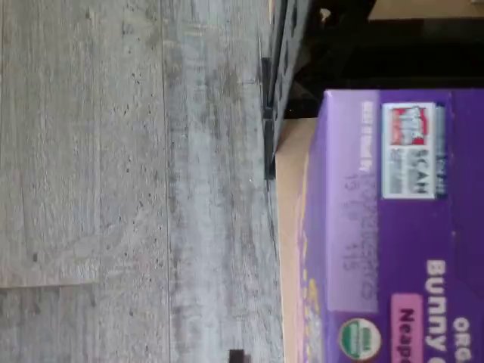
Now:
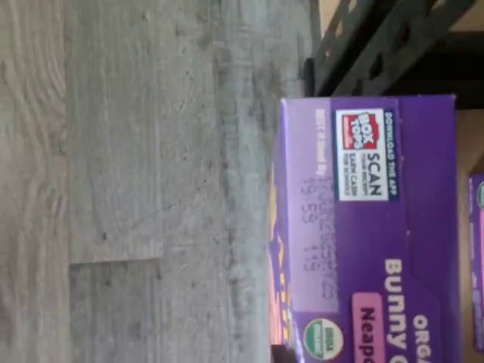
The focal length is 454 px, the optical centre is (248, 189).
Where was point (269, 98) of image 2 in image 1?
[223, 102]
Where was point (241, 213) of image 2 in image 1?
[189, 232]
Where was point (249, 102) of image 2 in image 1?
[202, 107]
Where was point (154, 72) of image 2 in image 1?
[97, 75]
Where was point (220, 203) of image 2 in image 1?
[165, 220]
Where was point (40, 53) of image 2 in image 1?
out of view
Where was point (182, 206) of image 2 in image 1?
[122, 224]
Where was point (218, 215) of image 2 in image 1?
[162, 233]
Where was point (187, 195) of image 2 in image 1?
[129, 211]
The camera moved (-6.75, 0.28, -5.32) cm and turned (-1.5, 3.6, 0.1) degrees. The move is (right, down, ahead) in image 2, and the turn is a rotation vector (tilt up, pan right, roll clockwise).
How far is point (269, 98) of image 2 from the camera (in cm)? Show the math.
Match in image 1: (223, 102)
Lens distortion: small
Without the rotation = (223, 102) rotated by (1.5, -3.6, -0.1) degrees = (194, 89)
Parallax in x = 194 − 269 = -75 px
Pixels from centre = 194 − 248 = -54 px
Depth = (focal length × move right − pixels from centre × move ahead) ÷ parallax = (454 × (-6.75) − (-54) × (-5.32)) ÷ (-75) = (-3064.5 − 287.28) ÷ (-75) = -3351.78 ÷ (-75) = 44.7 cm
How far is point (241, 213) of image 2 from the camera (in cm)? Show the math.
Match in image 1: (189, 232)
Lens distortion: small
Without the rotation = (189, 232) rotated by (1.5, -3.6, -0.1) degrees = (160, 221)
Parallax in x = 160 − 241 = -81 px
Pixels from centre = 160 − 248 = -88 px
Depth = (focal length × move right − pixels from centre × move ahead) ÷ parallax = (454 × (-6.75) − (-88) × (-5.32)) ÷ (-81) = (-3064.5 − 468.16) ÷ (-81) = -3532.66 ÷ (-81) = 43.6 cm
